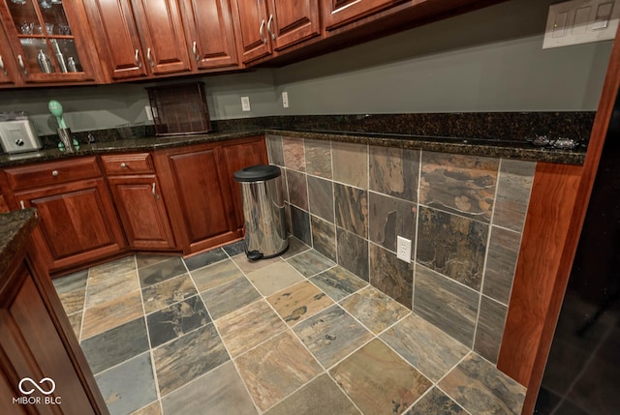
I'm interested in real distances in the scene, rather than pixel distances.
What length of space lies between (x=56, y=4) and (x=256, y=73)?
1408 millimetres

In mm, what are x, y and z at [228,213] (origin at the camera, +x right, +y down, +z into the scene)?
(-662, 47, 2312)

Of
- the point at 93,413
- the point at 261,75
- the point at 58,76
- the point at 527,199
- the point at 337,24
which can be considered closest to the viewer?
the point at 93,413

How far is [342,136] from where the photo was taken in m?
1.55

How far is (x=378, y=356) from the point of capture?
121cm

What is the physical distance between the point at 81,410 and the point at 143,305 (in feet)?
3.46

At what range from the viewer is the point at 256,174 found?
6.24 ft

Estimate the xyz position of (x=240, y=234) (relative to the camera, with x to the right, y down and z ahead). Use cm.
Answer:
(-58, 23, 241)

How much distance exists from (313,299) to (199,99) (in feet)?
6.34

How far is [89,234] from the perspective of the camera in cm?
207

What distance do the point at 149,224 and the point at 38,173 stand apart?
71 cm

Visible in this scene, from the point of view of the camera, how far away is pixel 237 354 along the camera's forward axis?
1272 millimetres

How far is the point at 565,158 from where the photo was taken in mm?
803

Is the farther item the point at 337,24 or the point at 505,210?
the point at 337,24

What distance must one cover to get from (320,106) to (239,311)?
146 cm

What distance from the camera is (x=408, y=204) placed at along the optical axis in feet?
4.33

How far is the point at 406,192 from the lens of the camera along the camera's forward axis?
1312mm

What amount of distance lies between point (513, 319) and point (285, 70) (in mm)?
2262

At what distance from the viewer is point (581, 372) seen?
655 mm

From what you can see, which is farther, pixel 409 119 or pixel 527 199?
pixel 409 119

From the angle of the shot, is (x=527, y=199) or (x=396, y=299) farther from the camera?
(x=396, y=299)

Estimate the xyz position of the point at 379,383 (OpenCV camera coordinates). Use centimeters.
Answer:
(26, 67, 109)

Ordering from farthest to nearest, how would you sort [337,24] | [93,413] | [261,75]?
1. [261,75]
2. [337,24]
3. [93,413]
